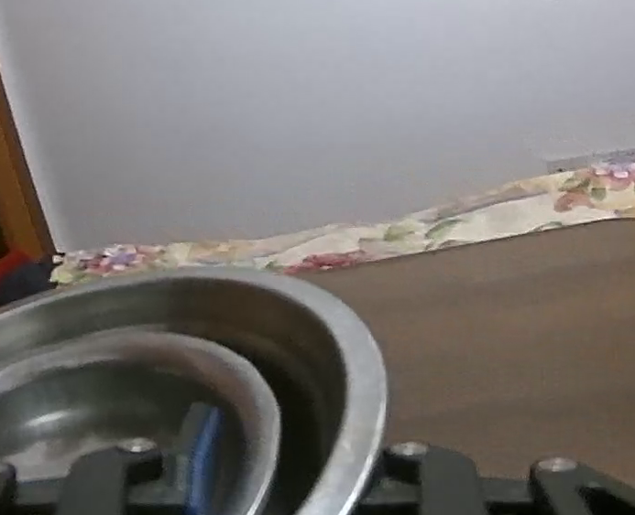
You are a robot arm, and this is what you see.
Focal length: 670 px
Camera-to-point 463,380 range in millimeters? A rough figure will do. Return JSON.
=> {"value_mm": 320}
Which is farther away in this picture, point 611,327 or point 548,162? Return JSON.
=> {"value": "point 548,162"}
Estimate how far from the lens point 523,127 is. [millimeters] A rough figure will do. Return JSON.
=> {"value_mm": 2033}
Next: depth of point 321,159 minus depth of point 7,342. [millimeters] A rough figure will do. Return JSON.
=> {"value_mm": 1975}
